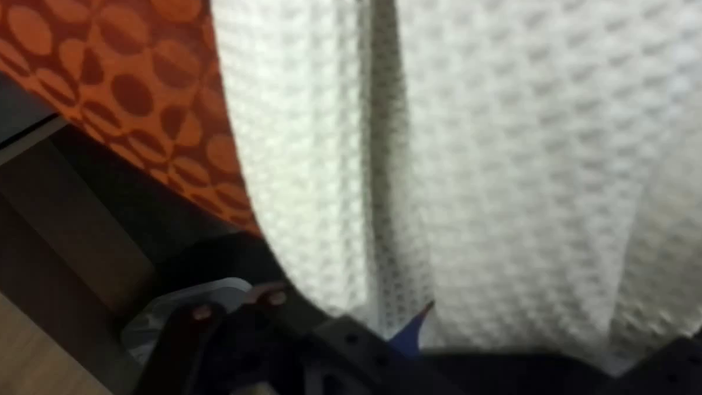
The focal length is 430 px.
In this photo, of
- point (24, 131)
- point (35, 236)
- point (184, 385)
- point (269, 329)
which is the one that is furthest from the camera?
point (35, 236)

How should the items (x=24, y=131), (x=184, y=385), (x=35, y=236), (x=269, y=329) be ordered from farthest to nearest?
(x=35, y=236) > (x=24, y=131) > (x=269, y=329) > (x=184, y=385)

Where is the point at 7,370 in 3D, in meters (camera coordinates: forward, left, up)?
(0.650, 0.520, -0.263)

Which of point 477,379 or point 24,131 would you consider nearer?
point 477,379

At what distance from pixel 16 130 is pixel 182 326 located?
786mm

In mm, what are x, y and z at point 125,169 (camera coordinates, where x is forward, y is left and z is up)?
(1398, 734, 92)

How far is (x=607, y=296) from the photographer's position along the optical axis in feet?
0.301

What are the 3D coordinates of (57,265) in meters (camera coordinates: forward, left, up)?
(1.321, 0.903, -0.211)

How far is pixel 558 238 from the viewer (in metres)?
0.087

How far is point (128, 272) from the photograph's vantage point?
5.022 feet

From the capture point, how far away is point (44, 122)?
755 mm

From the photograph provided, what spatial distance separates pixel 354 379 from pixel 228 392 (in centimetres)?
4.0

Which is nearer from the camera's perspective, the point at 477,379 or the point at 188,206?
the point at 477,379

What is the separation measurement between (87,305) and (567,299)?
5.251ft

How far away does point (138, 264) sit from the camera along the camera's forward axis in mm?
1572

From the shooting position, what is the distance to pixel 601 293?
0.091 m

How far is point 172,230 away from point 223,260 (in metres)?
0.223

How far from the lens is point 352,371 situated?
3.24 inches

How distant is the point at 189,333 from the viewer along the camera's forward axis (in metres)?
0.099

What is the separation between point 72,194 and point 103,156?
0.183 m

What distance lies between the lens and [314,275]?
0.349 ft

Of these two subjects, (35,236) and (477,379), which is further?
(35,236)

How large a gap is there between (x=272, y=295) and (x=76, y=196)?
1597mm
